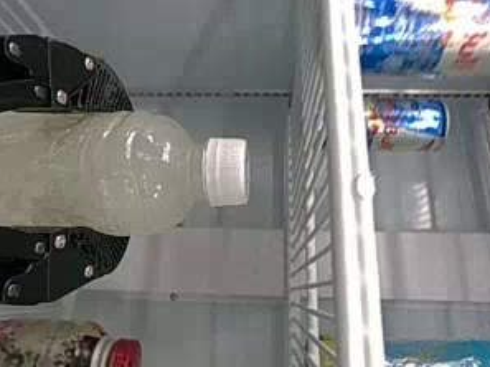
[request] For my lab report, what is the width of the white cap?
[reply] That'd be about 2.0cm.
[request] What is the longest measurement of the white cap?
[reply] Around 2.8cm, longest side.
